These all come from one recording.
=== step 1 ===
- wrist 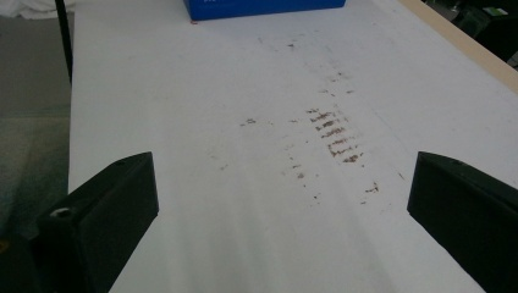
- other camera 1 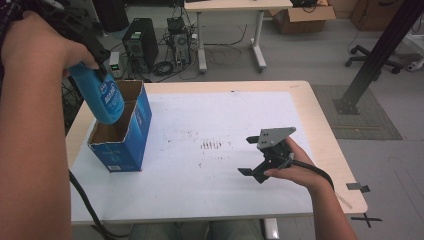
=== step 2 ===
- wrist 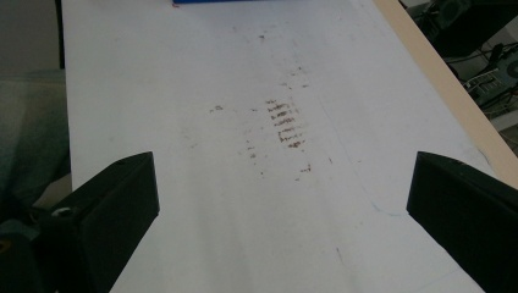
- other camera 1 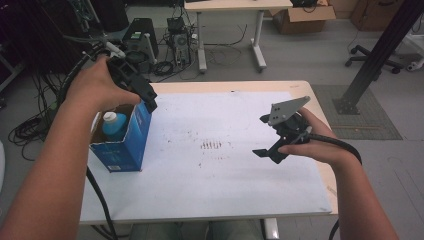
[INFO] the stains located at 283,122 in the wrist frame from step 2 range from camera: 33.5 cm
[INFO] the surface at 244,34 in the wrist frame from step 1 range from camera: 35.2 cm
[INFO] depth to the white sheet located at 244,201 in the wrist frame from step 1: 21.5 cm
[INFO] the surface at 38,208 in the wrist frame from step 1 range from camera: 35.7 cm
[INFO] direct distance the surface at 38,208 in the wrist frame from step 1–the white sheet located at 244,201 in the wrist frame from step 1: 32.3 cm
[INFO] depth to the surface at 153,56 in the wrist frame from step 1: 30.9 cm
